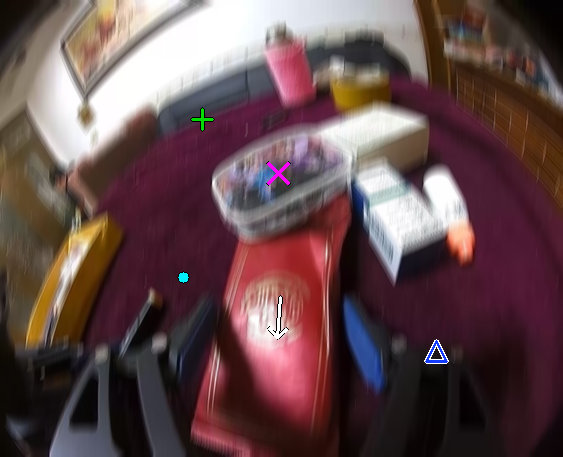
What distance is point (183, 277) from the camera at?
0.177 m

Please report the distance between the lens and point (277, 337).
0.101 m

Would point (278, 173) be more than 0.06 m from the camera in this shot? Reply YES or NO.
YES

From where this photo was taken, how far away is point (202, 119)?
0.572 m

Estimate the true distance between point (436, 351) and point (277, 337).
0.088 m

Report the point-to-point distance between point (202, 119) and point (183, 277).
0.598 m

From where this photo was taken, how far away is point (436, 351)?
0.082 m

